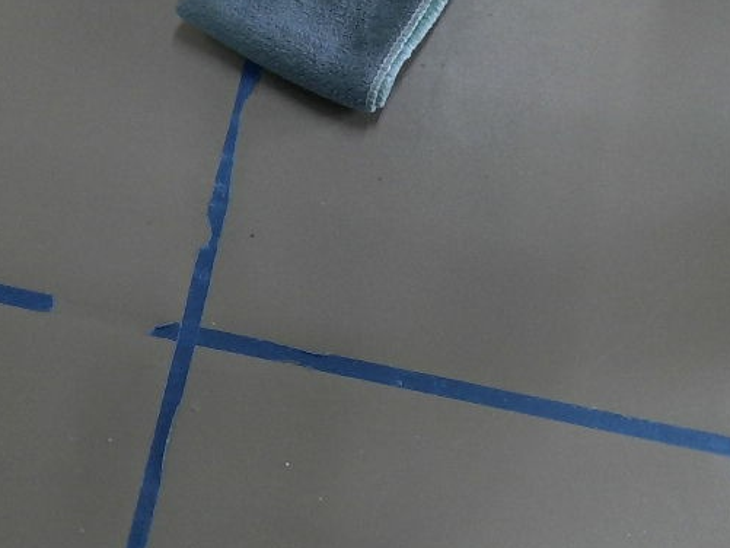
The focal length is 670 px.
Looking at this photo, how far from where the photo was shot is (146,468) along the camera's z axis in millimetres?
342

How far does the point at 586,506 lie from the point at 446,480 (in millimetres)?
72

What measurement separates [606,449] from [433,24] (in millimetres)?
244

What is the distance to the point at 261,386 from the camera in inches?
13.65

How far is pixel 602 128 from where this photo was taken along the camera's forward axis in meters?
0.363

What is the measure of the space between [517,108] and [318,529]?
244mm

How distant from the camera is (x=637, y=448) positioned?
34.3 centimetres

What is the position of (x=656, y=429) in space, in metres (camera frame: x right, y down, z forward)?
(0.150, 0.080, 0.344)

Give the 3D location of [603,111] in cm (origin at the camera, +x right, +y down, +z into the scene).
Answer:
(12.8, -8.7, 36.5)

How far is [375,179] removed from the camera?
14.16 inches

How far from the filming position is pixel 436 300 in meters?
0.352

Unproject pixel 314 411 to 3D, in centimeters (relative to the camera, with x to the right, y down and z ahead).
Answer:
(-2.6, 7.1, 34.5)

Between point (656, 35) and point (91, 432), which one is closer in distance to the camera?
point (91, 432)

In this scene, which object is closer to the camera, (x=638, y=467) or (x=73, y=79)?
(x=638, y=467)

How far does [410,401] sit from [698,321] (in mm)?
157

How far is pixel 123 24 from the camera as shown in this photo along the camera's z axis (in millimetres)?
370

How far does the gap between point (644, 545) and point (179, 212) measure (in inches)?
11.62

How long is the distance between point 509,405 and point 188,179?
206 millimetres

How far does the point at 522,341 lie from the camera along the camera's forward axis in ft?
1.147

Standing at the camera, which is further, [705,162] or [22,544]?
[705,162]

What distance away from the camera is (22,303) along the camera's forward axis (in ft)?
1.155
